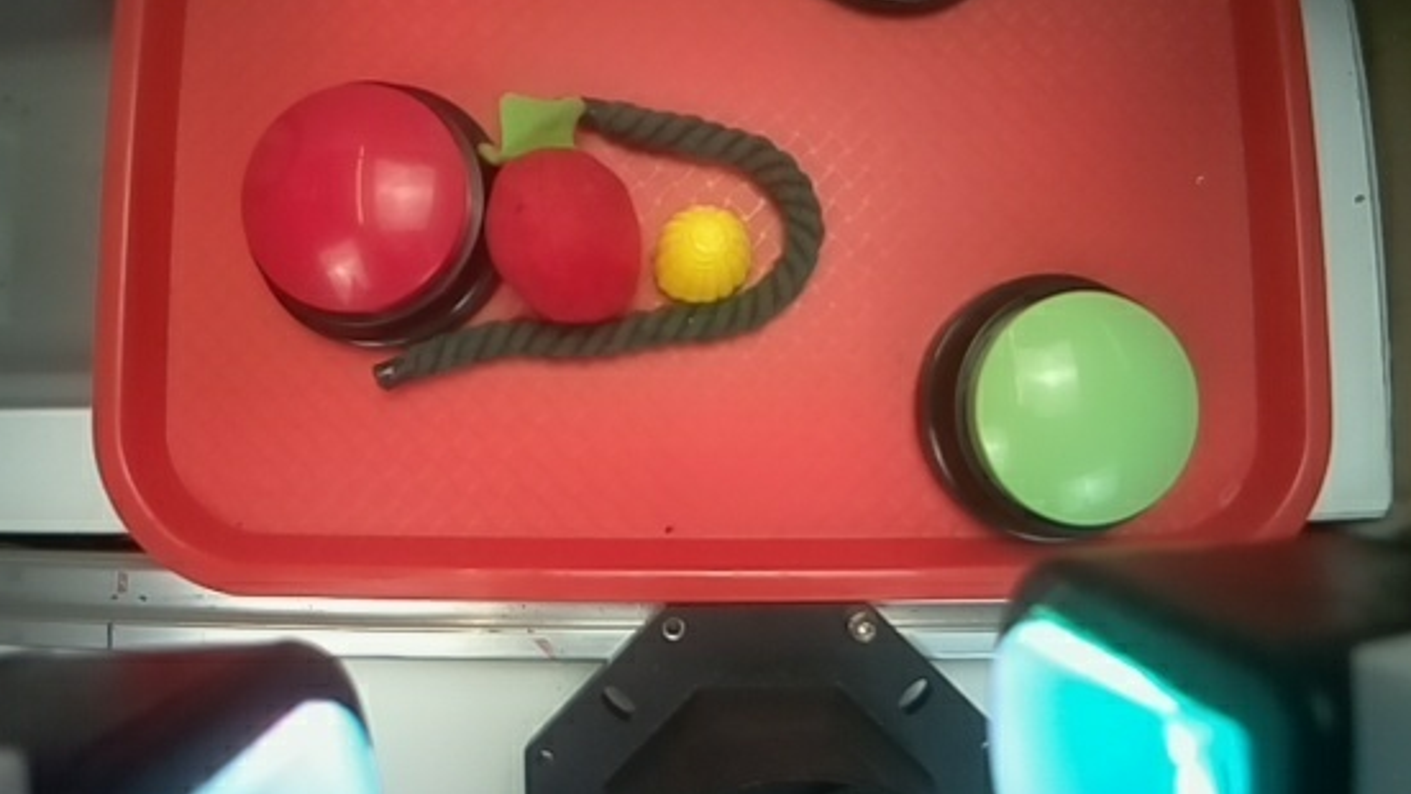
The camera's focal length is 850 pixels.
Prompt: If this photo were flipped horizontally, left to right, would the larger glossy red button seen at (359, 203) be on the left or right side of the green-topped button seen at (1084, 408)?
Response: right

Prompt: If we keep only the pixel columns to the left of the green-topped button seen at (1084, 408)'s center, is the larger glossy red button seen at (359, 203)'s center kept?
Response: yes

